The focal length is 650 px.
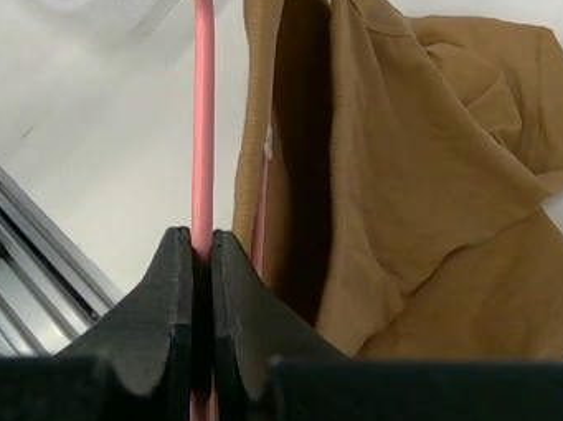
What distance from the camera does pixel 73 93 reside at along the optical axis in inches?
23.97

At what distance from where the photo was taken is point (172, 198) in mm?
541

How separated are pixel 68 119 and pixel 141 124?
81 mm

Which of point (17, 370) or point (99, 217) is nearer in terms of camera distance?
point (17, 370)

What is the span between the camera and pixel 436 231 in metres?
0.416

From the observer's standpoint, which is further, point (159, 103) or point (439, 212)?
point (159, 103)

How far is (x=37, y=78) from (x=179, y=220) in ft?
0.775

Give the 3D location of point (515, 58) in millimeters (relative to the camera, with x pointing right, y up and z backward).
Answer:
(167, 109, -475)

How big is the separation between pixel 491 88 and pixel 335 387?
46.0 centimetres

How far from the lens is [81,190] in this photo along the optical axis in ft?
1.866

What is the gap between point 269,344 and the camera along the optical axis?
0.083 m

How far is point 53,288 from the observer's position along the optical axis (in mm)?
545

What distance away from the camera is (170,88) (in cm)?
57.8

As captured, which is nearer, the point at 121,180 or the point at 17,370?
the point at 17,370

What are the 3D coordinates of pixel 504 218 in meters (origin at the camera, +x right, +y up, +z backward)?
(0.141, -0.004, -0.431)

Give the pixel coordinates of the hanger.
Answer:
[200,68]

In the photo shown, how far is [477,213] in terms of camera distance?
423mm

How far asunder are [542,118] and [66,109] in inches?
16.26
